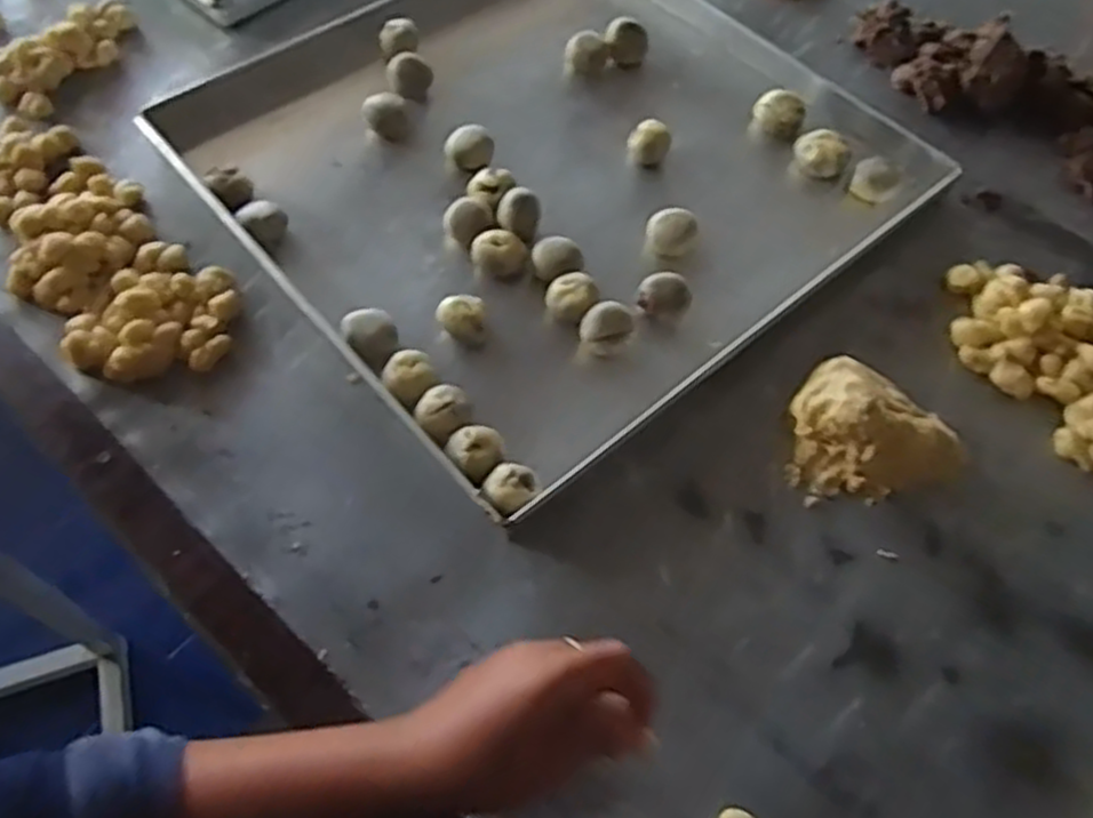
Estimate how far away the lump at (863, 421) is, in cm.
59.3
